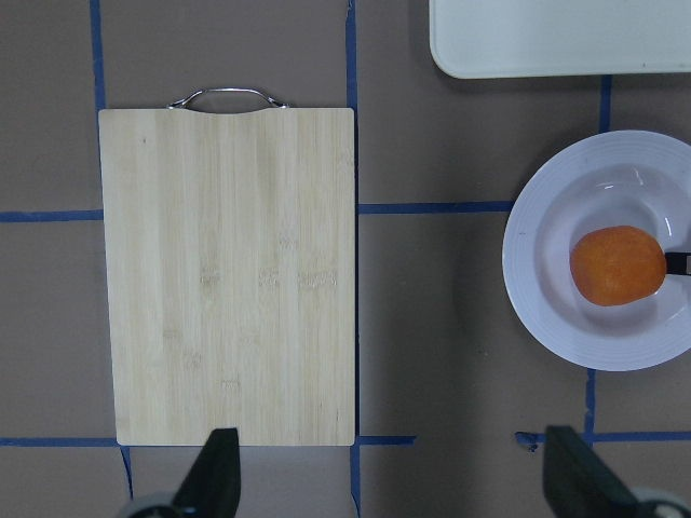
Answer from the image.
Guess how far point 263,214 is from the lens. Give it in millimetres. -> 485 millimetres
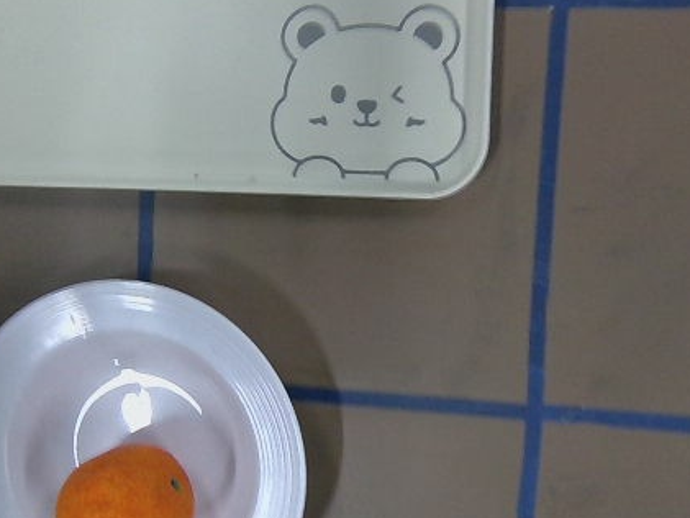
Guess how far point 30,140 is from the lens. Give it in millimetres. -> 485 millimetres
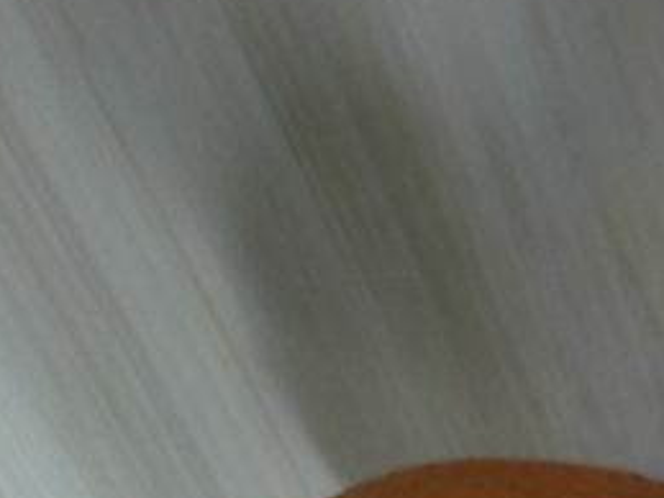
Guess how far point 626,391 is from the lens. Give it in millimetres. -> 191 millimetres
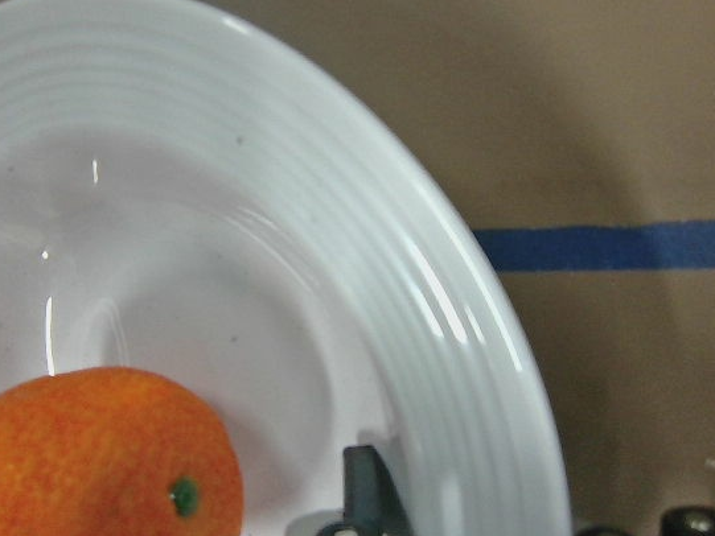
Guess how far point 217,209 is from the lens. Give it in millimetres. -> 143 millimetres
